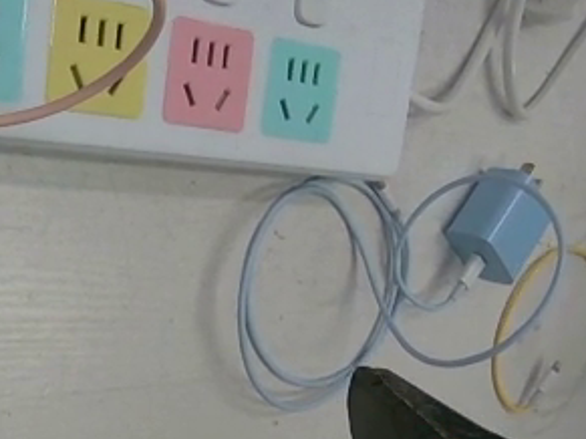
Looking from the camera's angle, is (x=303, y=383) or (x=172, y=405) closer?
(x=172, y=405)

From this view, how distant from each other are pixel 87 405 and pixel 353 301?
0.143 m

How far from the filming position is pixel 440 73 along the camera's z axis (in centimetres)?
39.6

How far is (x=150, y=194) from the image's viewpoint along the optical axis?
293mm

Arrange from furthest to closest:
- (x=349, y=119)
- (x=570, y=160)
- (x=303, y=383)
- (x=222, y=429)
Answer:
(x=570, y=160), (x=303, y=383), (x=222, y=429), (x=349, y=119)

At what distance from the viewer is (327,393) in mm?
378

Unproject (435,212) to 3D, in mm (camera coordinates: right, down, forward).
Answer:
(69, -2, 410)

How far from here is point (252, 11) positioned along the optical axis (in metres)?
0.276

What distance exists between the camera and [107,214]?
0.283m

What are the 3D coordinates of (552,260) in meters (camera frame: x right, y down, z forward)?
(0.150, 0.026, 0.492)

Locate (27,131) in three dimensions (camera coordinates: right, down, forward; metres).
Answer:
(-0.078, -0.026, 0.226)

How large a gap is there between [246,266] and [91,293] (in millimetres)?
72

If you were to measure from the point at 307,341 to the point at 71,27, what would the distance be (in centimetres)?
18.7

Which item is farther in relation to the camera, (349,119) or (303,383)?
(303,383)

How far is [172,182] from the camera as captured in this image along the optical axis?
30.0 cm

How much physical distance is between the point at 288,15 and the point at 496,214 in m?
0.170

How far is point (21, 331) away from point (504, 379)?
31.1 centimetres

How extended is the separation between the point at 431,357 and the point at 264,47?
0.705ft

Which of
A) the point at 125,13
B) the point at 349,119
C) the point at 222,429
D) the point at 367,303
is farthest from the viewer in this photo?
the point at 367,303

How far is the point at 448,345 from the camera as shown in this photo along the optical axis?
43.7 cm

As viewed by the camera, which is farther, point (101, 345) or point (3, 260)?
point (101, 345)

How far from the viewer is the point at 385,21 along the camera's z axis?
1.048 ft

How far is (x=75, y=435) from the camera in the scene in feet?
0.938
